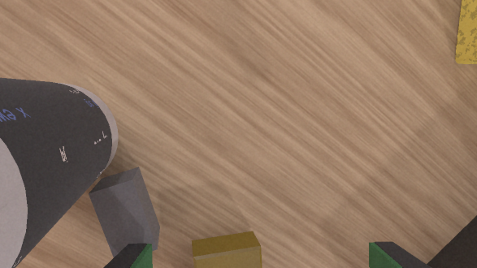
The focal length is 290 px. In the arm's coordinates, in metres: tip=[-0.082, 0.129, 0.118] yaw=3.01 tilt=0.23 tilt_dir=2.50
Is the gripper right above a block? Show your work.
Block: pixel (227, 258)
Going straight down, the gripper lands at: (242, 220)
Gap right in the image ≈ -0.012 m
Gap up in the image ≈ -0.011 m
Image right, in the arm's axes = (cos(yaw), sin(yaw)) = (cos(3.01), sin(3.01)) = (-0.991, 0.131)
Image up, in the arm's axes = (-sin(yaw), cos(yaw)) = (-0.131, -0.991)
Move = gap right · image right + gap up · image up = -0.012 · (-0.991, 0.131) + (-0.011) · (-0.131, -0.991) = (0.013, 0.009) m
New position = tip + move = (-0.082, 0.129) + (0.013, 0.009) = (-0.069, 0.138) m
Length of the move = √(0.013² + 0.009²) = 0.016 m
Lined up (within 0.02 m)? 0.016 < 0.02, so yes
